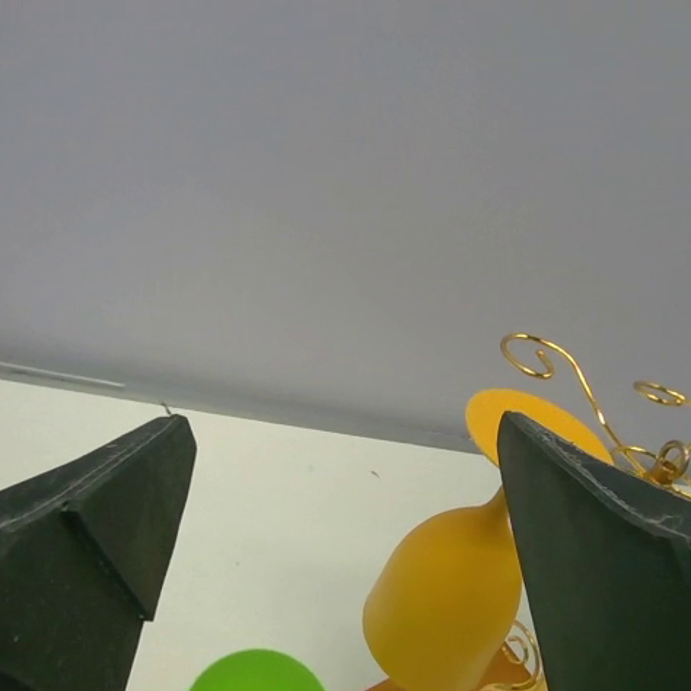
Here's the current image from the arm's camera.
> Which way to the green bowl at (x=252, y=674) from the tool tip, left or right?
Left
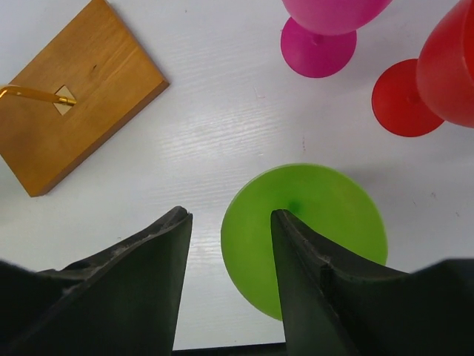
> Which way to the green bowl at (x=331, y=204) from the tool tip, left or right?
Right
